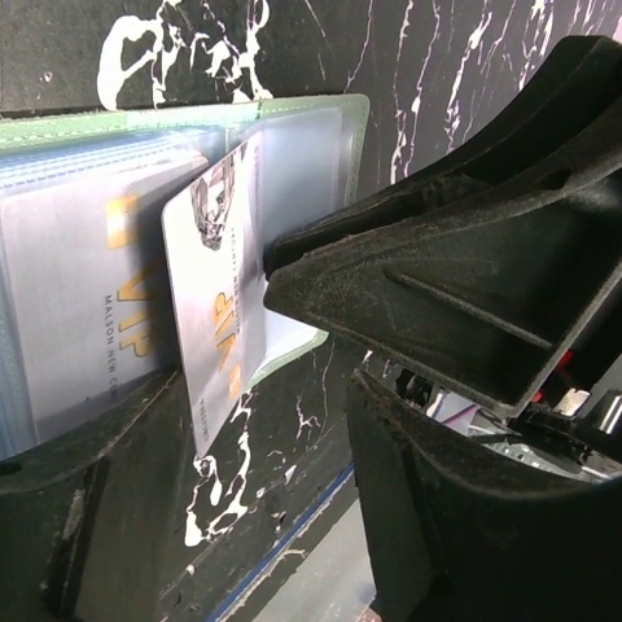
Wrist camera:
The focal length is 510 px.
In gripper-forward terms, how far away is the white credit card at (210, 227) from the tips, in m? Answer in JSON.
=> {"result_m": 0.020}
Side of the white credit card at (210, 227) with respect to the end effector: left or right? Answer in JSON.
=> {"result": "left"}
